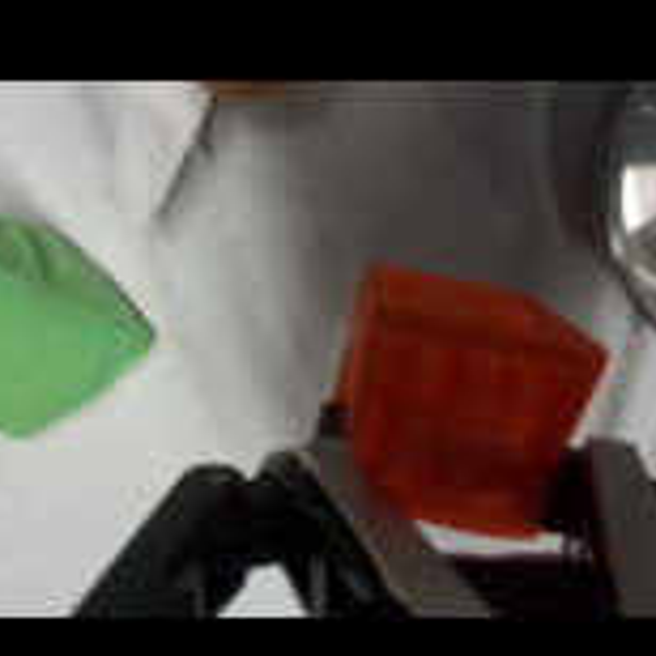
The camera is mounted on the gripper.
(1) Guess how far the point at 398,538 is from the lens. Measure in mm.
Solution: Depth: 82 mm.
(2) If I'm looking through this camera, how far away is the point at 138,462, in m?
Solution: About 0.247 m.
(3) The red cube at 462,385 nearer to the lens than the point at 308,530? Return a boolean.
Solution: false
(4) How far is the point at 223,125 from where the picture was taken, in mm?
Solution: The point at 223,125 sits about 202 mm away.
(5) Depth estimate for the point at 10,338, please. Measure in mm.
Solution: It's 192 mm away.
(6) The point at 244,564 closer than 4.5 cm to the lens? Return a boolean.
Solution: false
